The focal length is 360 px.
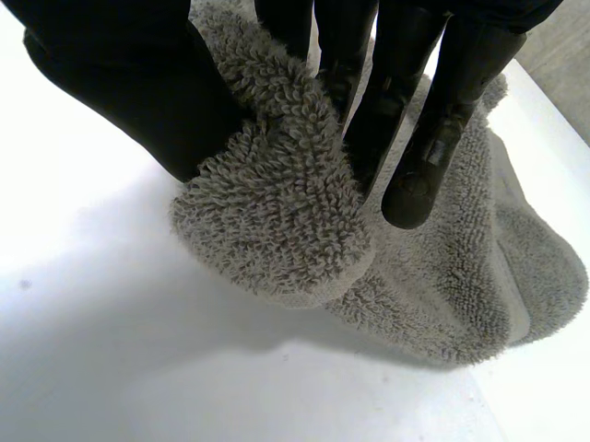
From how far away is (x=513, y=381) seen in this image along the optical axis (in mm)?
209

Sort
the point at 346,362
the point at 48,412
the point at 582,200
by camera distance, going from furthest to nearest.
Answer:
the point at 582,200
the point at 346,362
the point at 48,412

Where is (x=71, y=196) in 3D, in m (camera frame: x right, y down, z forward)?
(-0.089, -0.009, 0.145)

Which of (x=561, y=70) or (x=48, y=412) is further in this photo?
(x=561, y=70)

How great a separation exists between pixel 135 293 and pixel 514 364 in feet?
0.713

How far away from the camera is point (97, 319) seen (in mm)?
128

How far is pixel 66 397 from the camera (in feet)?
0.381

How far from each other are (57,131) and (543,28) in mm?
722

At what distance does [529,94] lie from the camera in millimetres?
561

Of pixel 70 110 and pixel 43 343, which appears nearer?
pixel 43 343

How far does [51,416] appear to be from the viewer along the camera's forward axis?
0.113 meters

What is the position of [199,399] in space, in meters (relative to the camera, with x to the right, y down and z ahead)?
(-0.033, 0.065, 0.129)

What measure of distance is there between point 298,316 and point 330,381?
0.030 meters

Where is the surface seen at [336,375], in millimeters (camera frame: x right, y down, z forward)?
(20, 69, 158)

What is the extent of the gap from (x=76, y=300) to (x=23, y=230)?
33 mm

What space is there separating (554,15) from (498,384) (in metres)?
0.636

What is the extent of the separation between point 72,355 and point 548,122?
640 mm

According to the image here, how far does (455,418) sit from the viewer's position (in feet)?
0.579

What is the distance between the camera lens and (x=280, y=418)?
0.453 ft

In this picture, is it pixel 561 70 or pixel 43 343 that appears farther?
pixel 561 70

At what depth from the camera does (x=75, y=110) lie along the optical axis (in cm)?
16.7

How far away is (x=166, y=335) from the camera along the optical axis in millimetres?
135

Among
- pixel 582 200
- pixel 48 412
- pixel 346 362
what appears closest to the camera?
pixel 48 412
